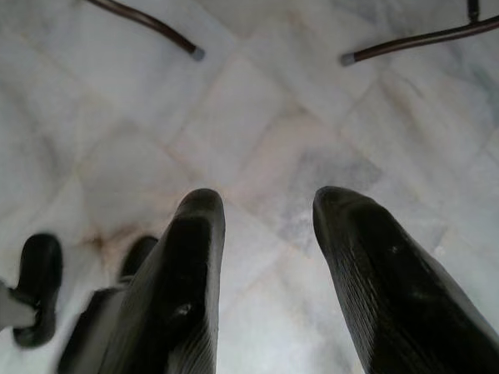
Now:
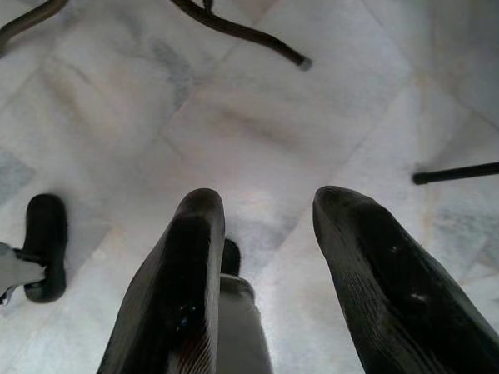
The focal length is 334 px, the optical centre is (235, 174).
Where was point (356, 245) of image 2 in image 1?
on the gripper
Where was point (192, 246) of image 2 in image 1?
on the gripper
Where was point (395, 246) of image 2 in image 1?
on the gripper
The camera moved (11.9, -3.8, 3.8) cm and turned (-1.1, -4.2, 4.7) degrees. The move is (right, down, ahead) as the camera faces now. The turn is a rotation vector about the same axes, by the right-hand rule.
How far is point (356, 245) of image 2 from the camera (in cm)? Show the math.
Match in image 1: it moves with the camera, so can't triangulate
Depth: about 6.9 cm
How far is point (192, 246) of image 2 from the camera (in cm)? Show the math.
Match in image 1: it moves with the camera, so can't triangulate
Depth: about 6.5 cm
